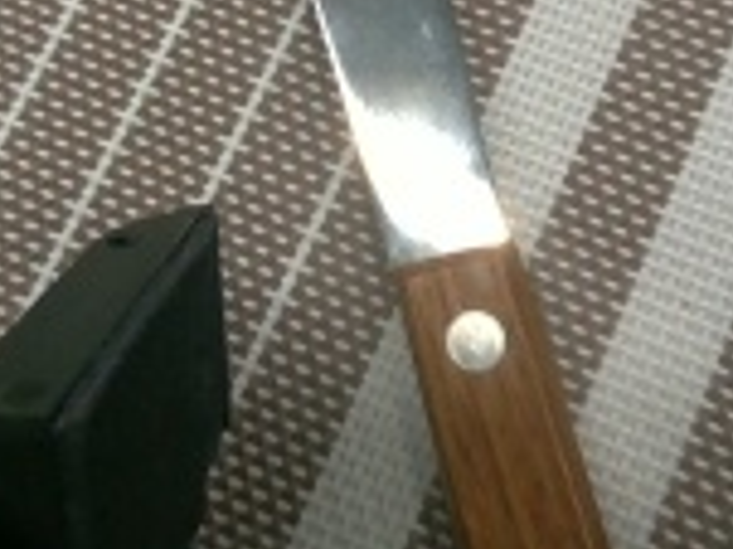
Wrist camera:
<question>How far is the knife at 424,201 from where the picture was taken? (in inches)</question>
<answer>4.4</answer>
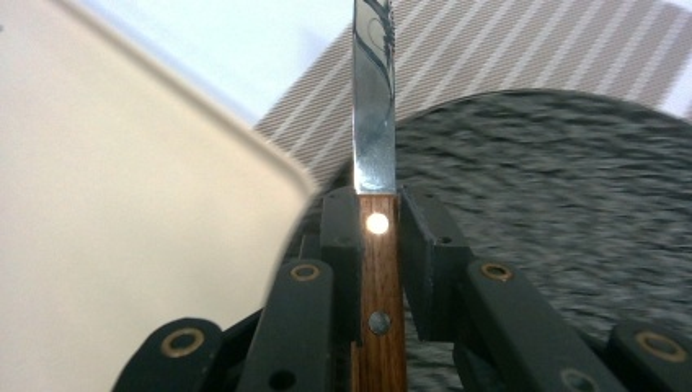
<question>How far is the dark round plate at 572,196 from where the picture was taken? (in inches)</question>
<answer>5.6</answer>
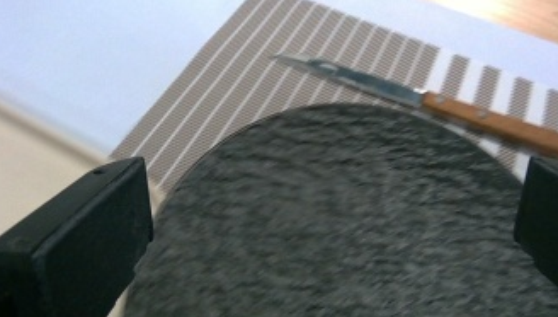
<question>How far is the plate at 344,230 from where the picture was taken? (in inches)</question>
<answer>7.5</answer>
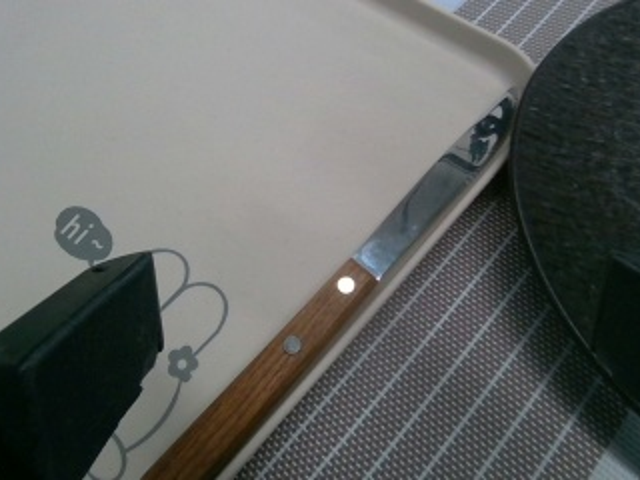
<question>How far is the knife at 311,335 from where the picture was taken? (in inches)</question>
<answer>5.7</answer>
